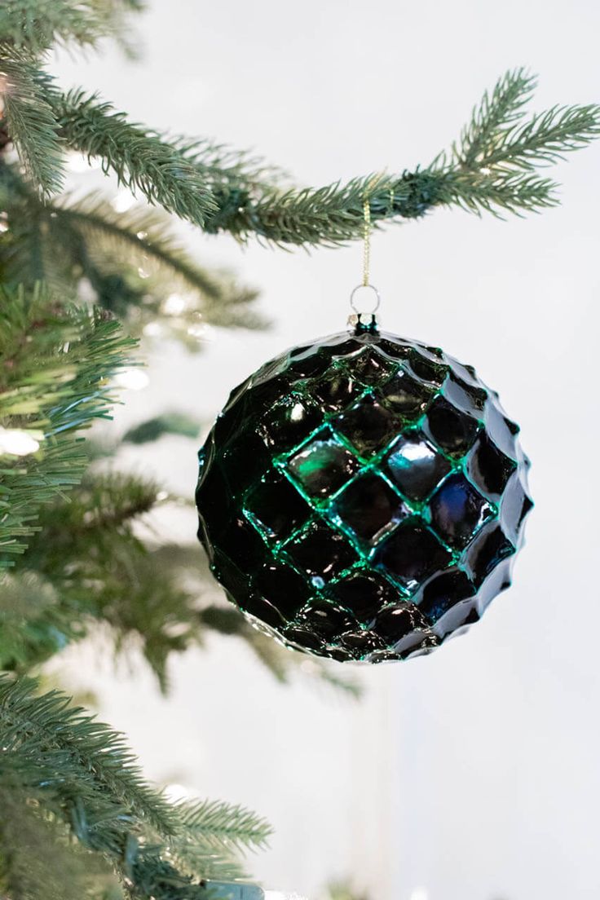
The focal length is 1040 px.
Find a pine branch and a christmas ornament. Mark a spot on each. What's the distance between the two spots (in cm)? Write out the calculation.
Pine branch: pixel (149, 257), depth ≈ 47.3 cm
Christmas ornament: pixel (362, 495), depth ≈ 33.1 cm
Difference in the image plane ≈ 13.4 cm
Depth difference = 47.3 - 33.1 = 14.2 cm
Total distance = √(difference in the image plane² + depth difference²) = √(13.4² + 14.2²) = 19.5 cm
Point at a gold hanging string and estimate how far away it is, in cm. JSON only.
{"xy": [366, 240], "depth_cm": 39.0}
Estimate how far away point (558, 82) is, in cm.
58.0
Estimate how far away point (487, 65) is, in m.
0.610
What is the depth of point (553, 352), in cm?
59.9
